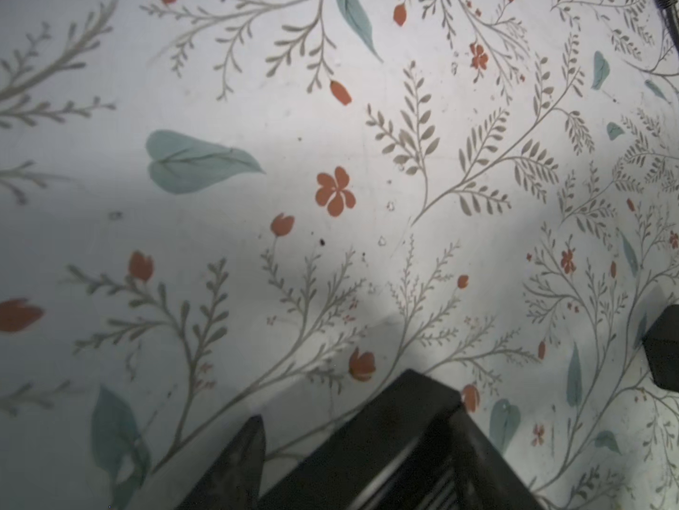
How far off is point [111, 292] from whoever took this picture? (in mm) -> around 90 mm
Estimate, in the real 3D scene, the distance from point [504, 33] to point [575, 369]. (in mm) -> around 174 mm
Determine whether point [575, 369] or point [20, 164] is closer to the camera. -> point [20, 164]
